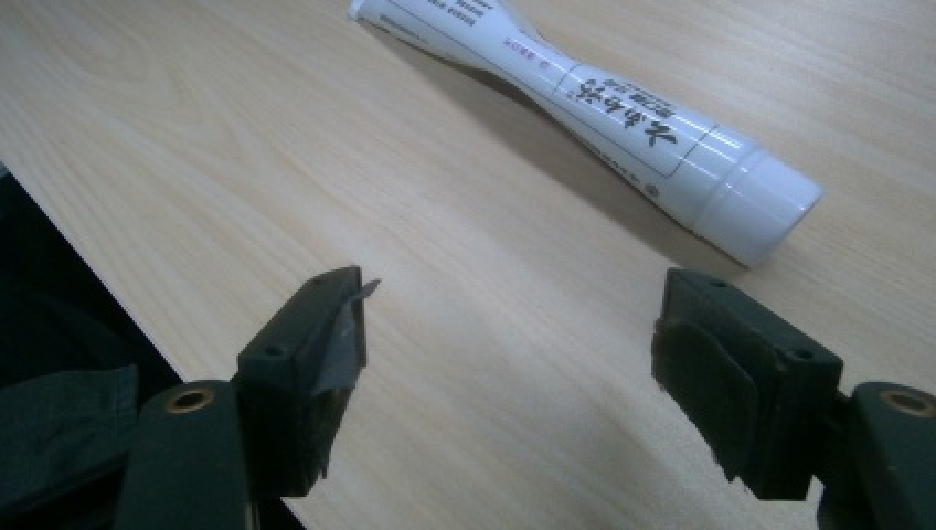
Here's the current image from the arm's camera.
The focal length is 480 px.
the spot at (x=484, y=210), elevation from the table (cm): 0.0
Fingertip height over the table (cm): 3.5
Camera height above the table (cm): 13.8
